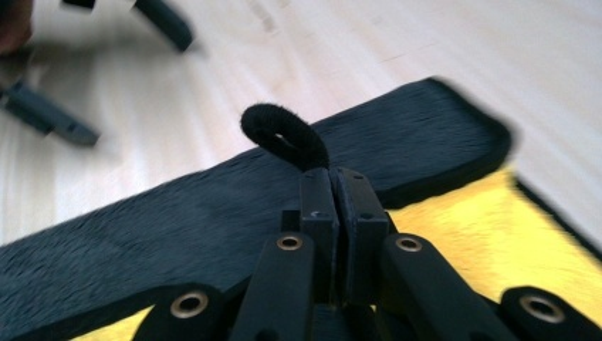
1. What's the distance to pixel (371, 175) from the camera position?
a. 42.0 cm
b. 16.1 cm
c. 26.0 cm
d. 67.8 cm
b
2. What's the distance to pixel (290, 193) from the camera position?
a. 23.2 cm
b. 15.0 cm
b
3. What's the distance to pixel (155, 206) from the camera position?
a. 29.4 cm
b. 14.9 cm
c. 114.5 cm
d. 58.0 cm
b
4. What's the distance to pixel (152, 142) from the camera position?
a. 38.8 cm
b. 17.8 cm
b
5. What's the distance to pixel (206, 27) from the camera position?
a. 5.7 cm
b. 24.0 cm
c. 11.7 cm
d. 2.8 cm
b
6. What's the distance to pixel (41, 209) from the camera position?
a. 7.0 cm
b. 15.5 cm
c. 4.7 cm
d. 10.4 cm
b
